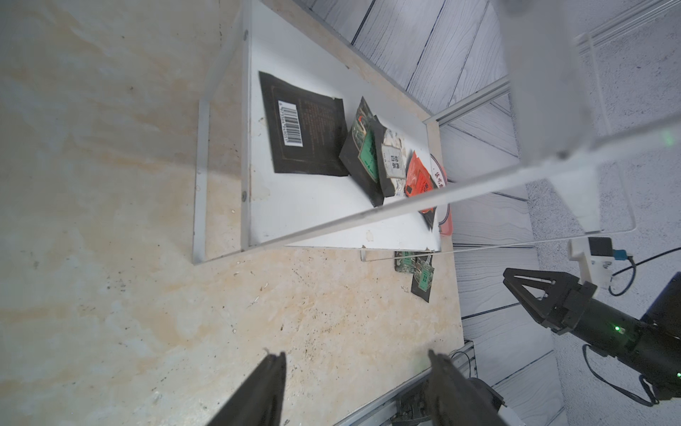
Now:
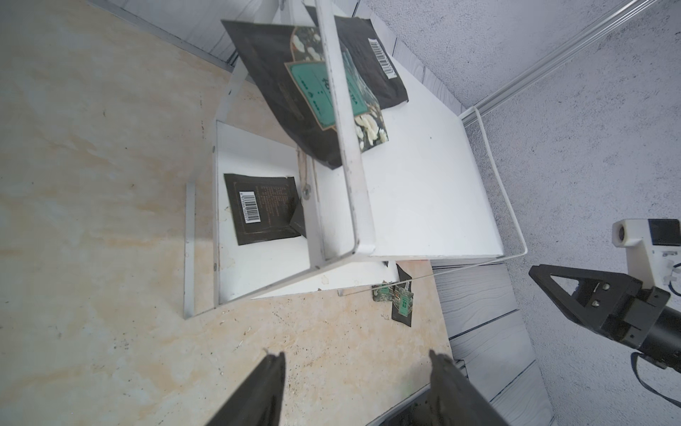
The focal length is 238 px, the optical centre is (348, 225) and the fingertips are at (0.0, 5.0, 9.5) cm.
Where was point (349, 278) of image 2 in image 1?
[392, 236]
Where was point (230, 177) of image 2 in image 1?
[267, 78]
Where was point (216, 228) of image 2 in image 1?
[247, 144]
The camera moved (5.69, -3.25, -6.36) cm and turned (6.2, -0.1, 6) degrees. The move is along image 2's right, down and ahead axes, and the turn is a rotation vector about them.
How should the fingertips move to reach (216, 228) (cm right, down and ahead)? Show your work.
Same point in image 1: (247, 144)
Lens distortion: small, but non-square pixels can throw off triangulation
Depth ≈ 24.6 cm
Right of the camera = (x - centre x) × depth / focal length = (216 - 348) × 24.6 / 238 = -13.6 cm
Down from the camera = (y - centre y) × depth / focal length = (228 - 225) × 24.6 / 238 = 0.3 cm
From the fingertips = (right, down, depth) - fingertips = (-13.6, 0.3, 24.6) - (0.0, 5.0, 9.5) = (-13.6, -4.7, 15.1) cm
Would the fingertips close on that exact spot? no
